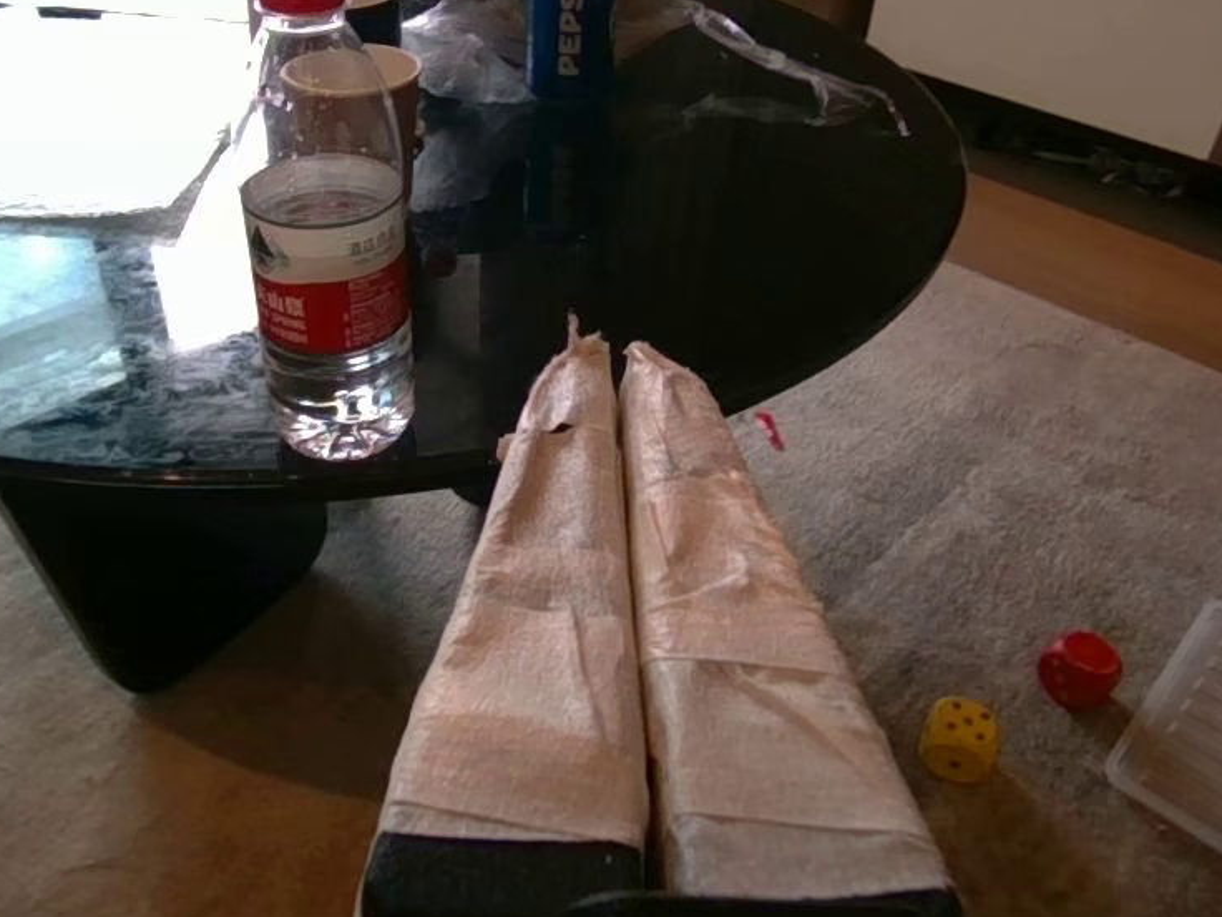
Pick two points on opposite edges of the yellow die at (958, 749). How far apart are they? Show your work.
True span ≈ 6.7 cm
Endpoints: (949, 780), (973, 700)
Span in the image = √((973 - 949)² + (780 - 700)²) = 84 px
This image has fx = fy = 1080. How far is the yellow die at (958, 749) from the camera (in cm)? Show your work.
Depth = focal length × true span / span in the image = 1080 × 6.7 / 84 = 86.1 cm
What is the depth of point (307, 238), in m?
0.414
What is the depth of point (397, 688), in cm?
95.3
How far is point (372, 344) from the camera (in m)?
0.454
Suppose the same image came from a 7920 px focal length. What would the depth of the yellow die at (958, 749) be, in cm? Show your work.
Depth = focal length × true span / span in the image = 7920 × 6.7 / 84 = 631.7 cm
